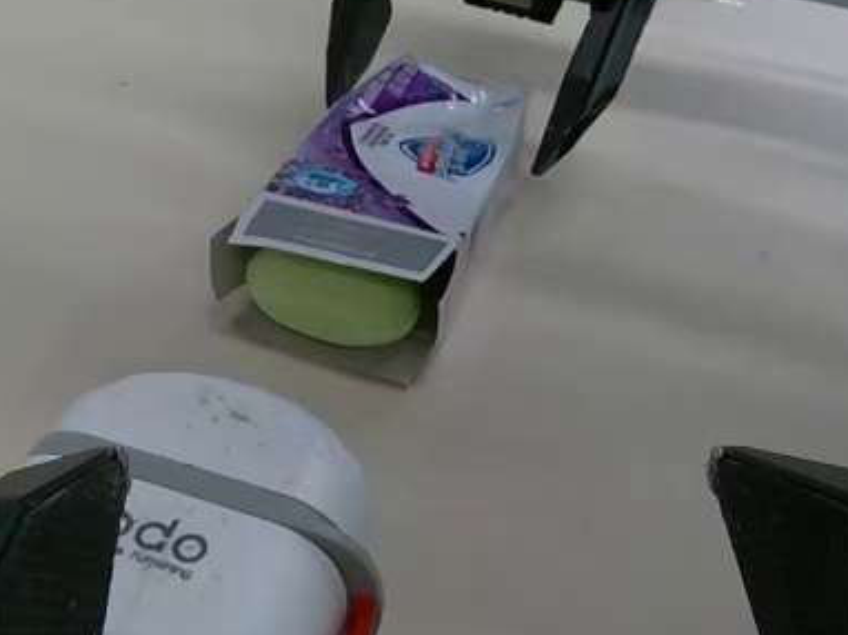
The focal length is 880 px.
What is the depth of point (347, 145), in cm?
27.9
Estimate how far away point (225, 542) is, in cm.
14.4
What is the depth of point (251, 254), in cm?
26.2
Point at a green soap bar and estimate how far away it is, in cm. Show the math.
Pixel: (331, 303)
Edges: (246, 282), (416, 325)
Size in pixels = sqrt((416 - 246)^2 + (325 - 282)^2) = 175 px
Physical size ≈ 5.0 cm
Depth = focal length * physical size / size in pixels = 880 * 5.0 / 175 = 25.1 cm
